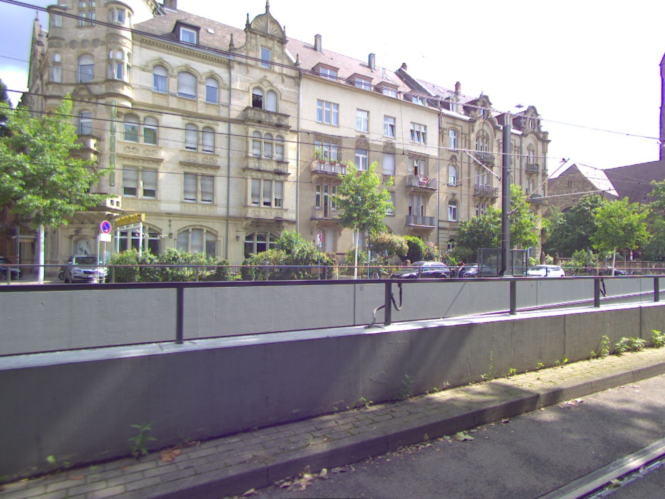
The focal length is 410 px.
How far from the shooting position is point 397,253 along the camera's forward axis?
36.4m

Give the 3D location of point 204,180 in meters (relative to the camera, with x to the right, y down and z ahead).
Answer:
(-9.40, -4.86, 29.74)

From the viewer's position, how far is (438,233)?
42194 millimetres

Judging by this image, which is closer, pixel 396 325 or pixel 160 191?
pixel 396 325

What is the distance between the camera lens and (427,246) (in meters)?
36.4

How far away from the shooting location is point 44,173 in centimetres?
1573

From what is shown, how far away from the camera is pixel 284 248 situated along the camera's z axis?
30.4m

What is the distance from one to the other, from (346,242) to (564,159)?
2205 cm

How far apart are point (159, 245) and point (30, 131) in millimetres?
13074

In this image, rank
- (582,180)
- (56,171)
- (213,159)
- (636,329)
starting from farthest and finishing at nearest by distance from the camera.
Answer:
(582,180), (213,159), (56,171), (636,329)

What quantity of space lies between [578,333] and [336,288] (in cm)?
799

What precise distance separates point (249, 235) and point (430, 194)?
60.9ft

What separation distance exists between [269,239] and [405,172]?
1532 cm

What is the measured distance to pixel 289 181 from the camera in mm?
33098

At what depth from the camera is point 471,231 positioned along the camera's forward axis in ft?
122

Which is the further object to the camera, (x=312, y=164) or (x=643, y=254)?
(x=643, y=254)

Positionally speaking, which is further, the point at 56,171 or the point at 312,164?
the point at 312,164

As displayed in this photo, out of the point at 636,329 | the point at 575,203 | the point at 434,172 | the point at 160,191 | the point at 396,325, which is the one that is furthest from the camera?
the point at 575,203

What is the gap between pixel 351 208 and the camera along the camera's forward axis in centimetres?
2385

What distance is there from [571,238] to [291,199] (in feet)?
164

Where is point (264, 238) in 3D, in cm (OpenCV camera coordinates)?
(-624, -100, 3734)

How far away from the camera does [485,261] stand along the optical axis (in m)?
17.1

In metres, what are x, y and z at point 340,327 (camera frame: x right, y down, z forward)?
(0.25, 2.38, 13.08)
